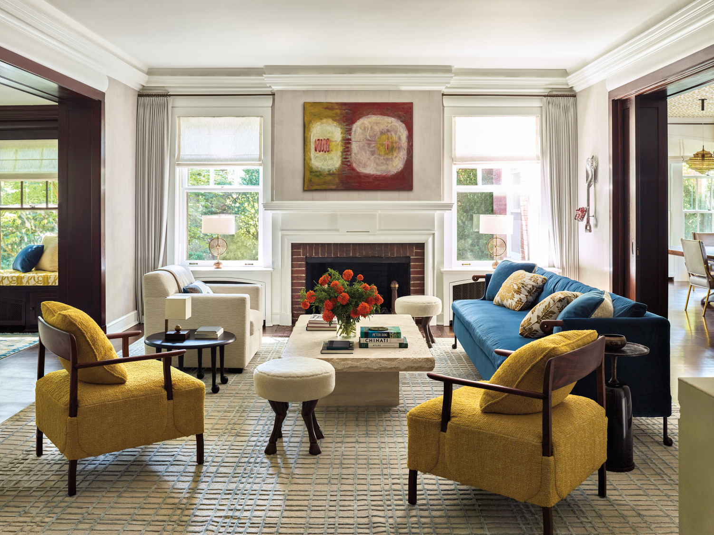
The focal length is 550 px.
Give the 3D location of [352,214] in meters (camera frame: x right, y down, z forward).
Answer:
(-0.05, -0.62, 6.47)

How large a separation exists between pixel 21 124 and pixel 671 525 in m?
7.41

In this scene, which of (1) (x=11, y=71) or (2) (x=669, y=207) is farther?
(2) (x=669, y=207)

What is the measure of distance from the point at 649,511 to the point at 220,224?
203 inches

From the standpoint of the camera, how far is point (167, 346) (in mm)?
3902

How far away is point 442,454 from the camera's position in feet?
7.70

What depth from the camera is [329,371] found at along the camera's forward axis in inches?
120

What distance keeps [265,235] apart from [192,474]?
4259mm

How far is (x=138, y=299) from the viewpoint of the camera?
6.55m

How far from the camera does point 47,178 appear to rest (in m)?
6.95

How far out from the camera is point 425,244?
21.6ft

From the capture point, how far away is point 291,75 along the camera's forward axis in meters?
6.28

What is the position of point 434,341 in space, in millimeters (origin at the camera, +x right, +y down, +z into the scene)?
(814, 772, 5739)

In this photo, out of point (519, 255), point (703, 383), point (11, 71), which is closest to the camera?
point (703, 383)

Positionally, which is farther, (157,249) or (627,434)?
(157,249)

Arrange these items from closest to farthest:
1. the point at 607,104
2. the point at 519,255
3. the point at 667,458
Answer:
the point at 667,458 → the point at 607,104 → the point at 519,255

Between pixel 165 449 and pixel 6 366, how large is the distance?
101 inches

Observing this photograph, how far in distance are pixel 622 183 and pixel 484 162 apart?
163cm

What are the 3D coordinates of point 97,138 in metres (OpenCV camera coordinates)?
(-2.64, -1.32, 5.57)

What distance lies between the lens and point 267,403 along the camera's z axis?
381 centimetres

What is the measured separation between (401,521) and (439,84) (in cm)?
523

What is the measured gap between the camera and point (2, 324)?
6229 millimetres

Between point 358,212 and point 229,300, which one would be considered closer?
point 229,300
